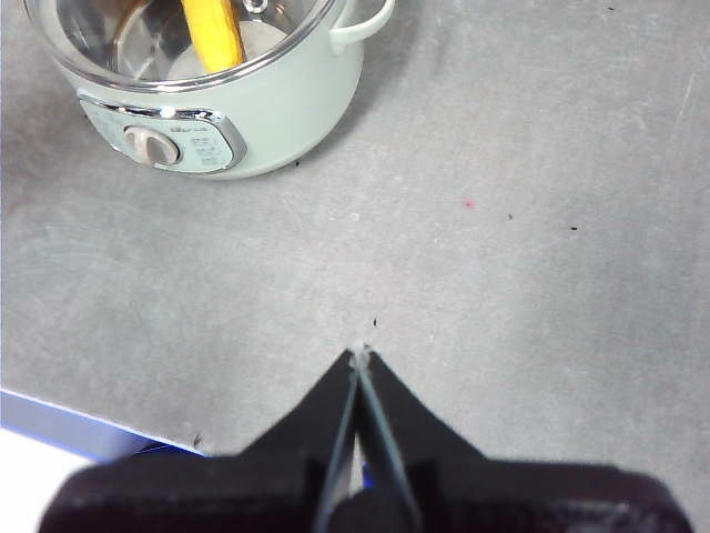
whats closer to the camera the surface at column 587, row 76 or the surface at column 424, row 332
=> the surface at column 424, row 332
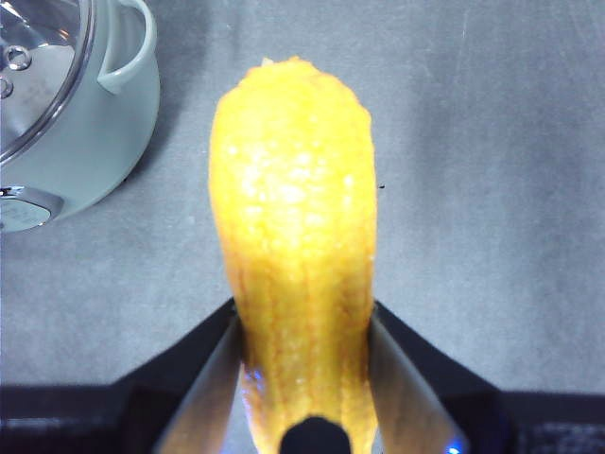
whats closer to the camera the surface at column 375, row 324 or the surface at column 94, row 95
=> the surface at column 375, row 324
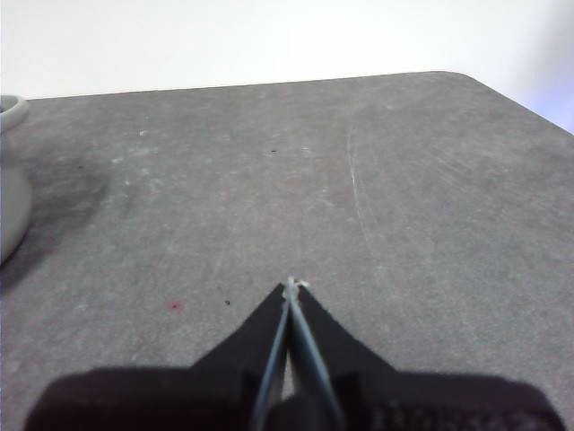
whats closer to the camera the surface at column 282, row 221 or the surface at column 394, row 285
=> the surface at column 394, row 285
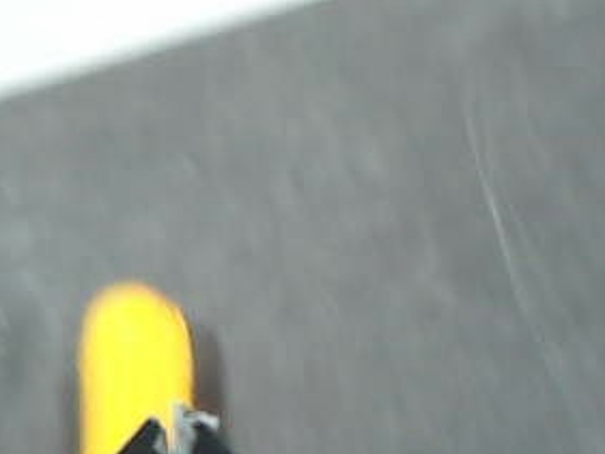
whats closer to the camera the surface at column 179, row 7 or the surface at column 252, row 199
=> the surface at column 252, row 199
